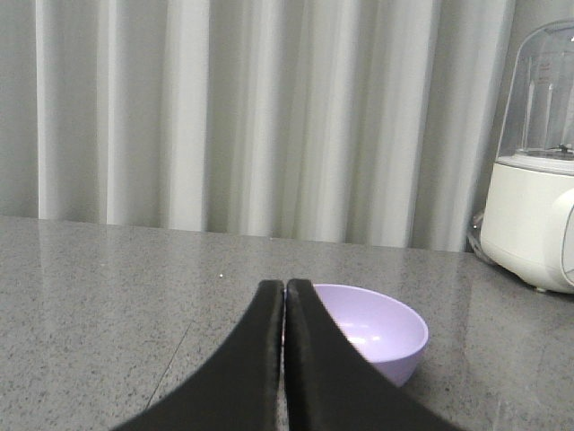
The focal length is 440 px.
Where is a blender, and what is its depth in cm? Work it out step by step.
Position in the image: (537, 216)
Edge pixels: (526, 38), (526, 281)
Apparent size = 281 − 38 = 243 px
Real size ≈ 35.8 cm
Depth = focal length × real size ÷ apparent size = 440 × 35.8 ÷ 243 = 64.8 cm
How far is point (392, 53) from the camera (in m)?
0.771
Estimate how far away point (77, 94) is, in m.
0.798
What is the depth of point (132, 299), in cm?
50.7
